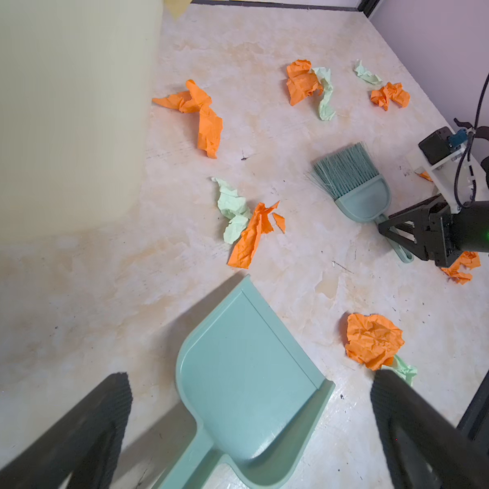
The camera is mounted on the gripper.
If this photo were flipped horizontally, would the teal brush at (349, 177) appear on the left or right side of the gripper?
Left
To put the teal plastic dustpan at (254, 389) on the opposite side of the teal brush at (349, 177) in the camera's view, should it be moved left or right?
Right
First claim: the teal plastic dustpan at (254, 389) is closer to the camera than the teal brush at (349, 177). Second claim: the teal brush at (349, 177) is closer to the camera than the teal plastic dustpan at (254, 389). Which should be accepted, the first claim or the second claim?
The first claim
